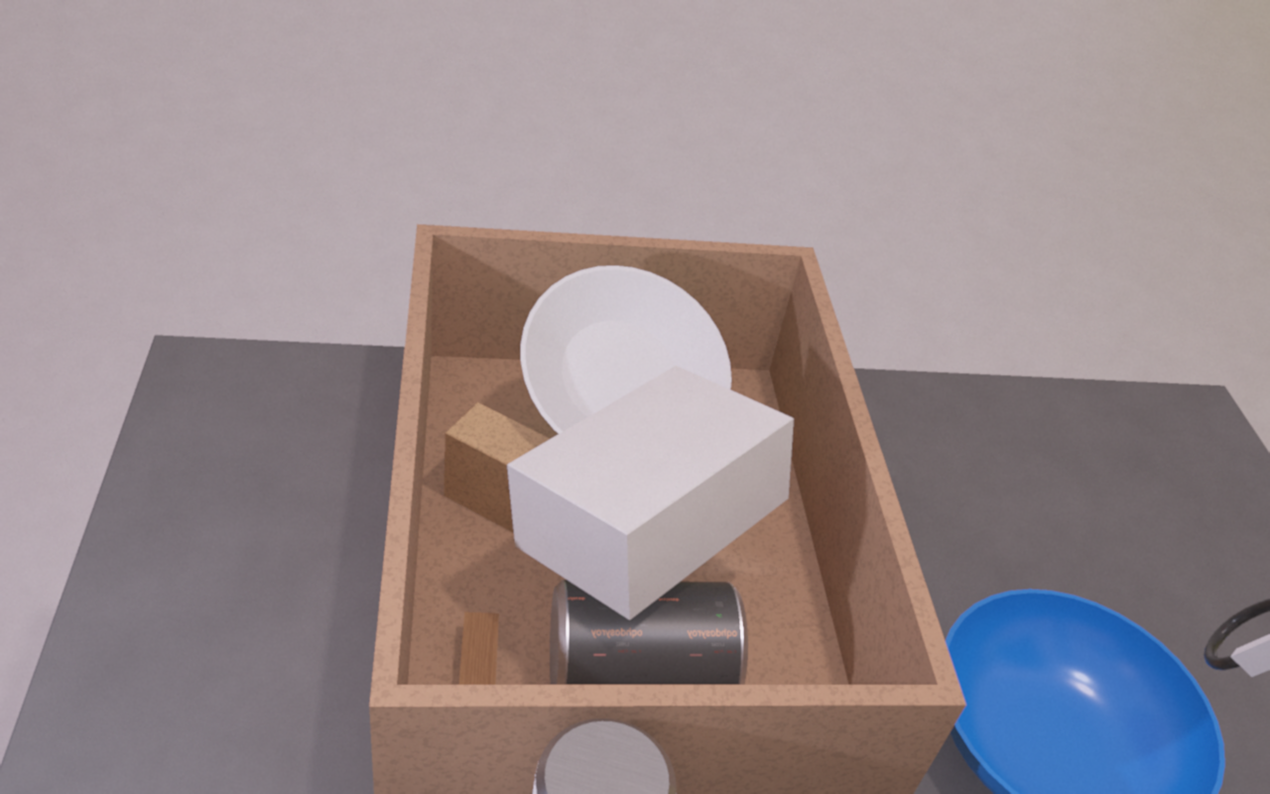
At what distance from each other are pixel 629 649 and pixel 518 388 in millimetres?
299

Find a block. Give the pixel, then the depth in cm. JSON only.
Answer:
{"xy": [479, 648], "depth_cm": 68.8}

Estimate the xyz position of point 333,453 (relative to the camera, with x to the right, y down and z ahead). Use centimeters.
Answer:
(-21.6, 4.0, 81.7)

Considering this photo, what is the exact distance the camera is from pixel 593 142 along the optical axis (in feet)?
7.862

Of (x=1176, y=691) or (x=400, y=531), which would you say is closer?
(x=400, y=531)

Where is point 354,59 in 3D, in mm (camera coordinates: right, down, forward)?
(-623, -751, 2527)

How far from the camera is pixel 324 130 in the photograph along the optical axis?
90.35 inches

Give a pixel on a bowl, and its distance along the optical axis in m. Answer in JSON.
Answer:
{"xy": [1078, 702], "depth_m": 0.735}

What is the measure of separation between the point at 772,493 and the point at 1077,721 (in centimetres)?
25.1

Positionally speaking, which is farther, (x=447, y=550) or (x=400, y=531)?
(x=447, y=550)

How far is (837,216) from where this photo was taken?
2.306 metres

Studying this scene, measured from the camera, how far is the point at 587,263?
85.2 cm

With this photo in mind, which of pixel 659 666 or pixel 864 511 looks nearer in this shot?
pixel 659 666

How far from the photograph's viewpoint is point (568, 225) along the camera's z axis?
2159 millimetres

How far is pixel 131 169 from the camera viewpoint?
2111 millimetres

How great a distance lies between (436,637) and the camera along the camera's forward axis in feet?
2.330

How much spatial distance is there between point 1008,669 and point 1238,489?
1.028ft

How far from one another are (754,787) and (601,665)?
4.21 inches

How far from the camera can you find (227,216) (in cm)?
204.2
